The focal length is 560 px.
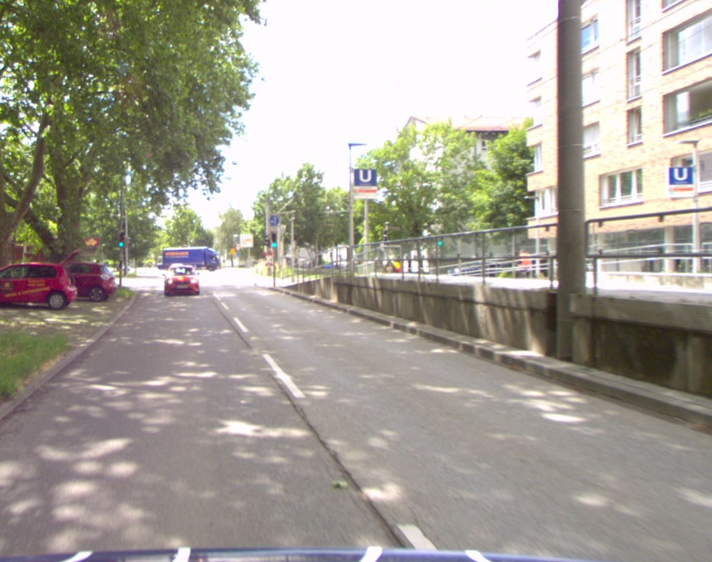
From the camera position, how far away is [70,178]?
942 inches

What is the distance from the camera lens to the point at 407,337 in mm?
11802

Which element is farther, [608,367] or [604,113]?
[604,113]

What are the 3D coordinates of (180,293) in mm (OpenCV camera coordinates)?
(-8910, 685, 27332)

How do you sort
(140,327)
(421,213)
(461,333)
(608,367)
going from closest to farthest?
(608,367) < (461,333) < (140,327) < (421,213)

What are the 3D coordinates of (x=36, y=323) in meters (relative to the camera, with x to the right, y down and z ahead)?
(-8.25, 1.14, 13.01)

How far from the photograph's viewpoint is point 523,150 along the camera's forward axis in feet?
139

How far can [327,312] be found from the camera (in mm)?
17013

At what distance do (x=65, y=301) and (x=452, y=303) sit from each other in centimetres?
1149

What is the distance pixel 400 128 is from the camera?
55.4 m

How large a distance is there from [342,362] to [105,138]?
1496cm

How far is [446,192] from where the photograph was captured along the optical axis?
6182 cm

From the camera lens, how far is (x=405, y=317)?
13237mm

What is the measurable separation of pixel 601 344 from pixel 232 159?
61.9 feet

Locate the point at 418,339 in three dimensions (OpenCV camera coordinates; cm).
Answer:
(98, 110, 1147)

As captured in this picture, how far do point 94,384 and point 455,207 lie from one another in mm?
55452

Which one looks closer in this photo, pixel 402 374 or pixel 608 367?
pixel 608 367

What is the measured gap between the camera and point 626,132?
31.9 meters

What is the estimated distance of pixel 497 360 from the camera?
8896mm

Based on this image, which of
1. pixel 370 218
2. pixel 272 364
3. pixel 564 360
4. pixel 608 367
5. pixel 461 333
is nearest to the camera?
pixel 608 367

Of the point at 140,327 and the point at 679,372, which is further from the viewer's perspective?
the point at 140,327

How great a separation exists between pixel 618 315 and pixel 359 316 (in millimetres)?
8266

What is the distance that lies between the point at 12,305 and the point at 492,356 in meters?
13.6
